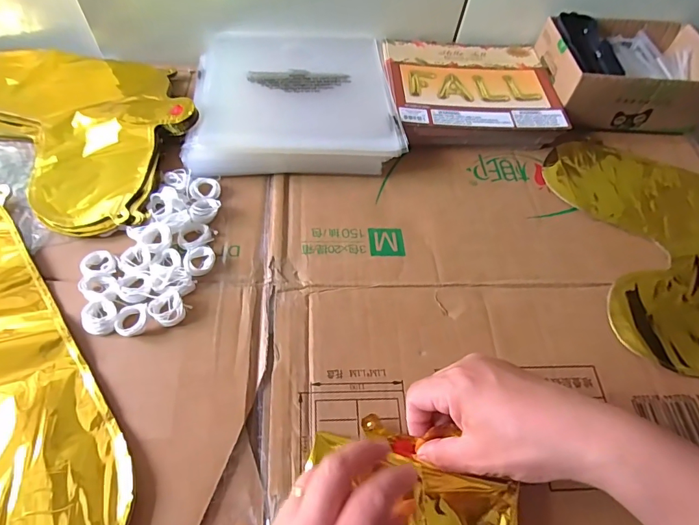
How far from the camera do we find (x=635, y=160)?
51.7 centimetres

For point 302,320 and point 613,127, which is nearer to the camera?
point 302,320

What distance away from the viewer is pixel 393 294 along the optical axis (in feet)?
1.24

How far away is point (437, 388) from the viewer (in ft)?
0.90

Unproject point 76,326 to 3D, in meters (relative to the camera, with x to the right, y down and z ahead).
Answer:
(-0.225, 0.052, 0.335)

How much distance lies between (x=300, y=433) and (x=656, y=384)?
0.30 metres

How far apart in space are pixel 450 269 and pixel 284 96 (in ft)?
0.88

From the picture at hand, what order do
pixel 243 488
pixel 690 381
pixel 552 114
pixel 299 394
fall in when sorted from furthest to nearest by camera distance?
1. pixel 552 114
2. pixel 690 381
3. pixel 299 394
4. pixel 243 488

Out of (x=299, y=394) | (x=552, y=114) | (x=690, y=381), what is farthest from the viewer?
(x=552, y=114)

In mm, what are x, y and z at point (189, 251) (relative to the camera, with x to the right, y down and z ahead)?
(-147, -10, 377)

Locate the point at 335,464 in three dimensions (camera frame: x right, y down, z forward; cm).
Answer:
(-0.8, 11.0, 22.8)

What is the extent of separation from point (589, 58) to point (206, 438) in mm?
593

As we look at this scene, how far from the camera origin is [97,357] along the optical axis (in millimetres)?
326

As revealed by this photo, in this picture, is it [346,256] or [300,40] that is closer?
[346,256]

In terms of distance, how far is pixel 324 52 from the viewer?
0.53m

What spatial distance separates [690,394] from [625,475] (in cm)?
19.5

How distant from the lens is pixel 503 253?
414mm

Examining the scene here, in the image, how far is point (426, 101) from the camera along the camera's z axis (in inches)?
19.08

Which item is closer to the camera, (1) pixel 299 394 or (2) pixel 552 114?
(1) pixel 299 394

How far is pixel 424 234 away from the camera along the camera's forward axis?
1.373 feet

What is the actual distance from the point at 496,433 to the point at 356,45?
18.96 inches

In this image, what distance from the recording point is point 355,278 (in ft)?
1.26

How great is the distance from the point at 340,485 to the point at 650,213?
0.43m
